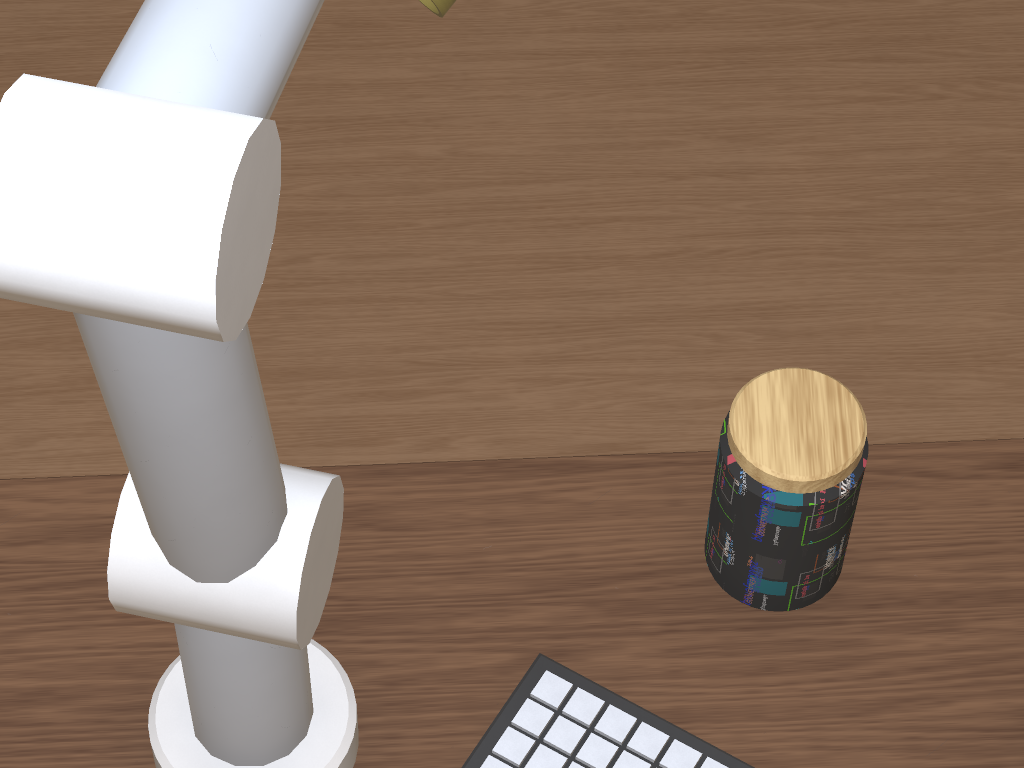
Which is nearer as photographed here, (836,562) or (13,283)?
(13,283)

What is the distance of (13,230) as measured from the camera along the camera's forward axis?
870 mm

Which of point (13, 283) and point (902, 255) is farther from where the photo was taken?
point (902, 255)

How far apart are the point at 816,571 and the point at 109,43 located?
1.553 meters

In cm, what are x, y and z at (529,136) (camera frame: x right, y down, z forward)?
(1.8, -25.4, 264.4)

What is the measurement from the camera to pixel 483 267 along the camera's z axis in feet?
8.349

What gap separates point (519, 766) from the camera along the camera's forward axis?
1303mm

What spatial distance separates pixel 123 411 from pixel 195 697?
11.39 inches

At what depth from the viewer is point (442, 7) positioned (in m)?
1.432

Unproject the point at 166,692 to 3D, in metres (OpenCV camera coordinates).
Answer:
(-0.175, 0.156, 1.303)

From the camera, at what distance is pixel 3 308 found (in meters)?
2.507

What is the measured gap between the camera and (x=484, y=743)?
51.63 inches

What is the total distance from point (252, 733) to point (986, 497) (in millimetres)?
436

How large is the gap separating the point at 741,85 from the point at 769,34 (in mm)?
80

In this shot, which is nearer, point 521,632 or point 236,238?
point 236,238

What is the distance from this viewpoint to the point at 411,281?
2533mm

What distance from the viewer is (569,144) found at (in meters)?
2.638
